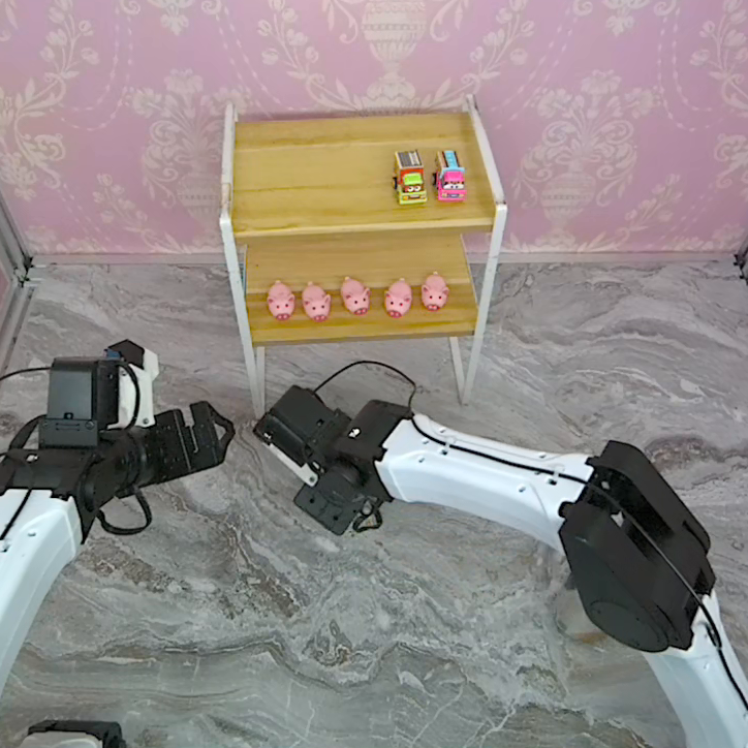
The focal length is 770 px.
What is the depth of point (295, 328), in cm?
94.0
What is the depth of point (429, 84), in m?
1.031
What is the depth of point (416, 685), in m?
0.831
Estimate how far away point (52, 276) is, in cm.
122.7
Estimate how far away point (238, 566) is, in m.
0.915
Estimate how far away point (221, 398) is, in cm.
108.3
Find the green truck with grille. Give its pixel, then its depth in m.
(409, 178), 0.810 m
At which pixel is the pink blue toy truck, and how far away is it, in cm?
(449, 181), 81.1 cm
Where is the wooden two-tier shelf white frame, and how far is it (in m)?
(353, 223), 0.812 m
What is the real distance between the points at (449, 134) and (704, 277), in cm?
56.3
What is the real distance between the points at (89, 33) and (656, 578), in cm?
89.0
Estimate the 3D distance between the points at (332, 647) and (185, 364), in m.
0.451
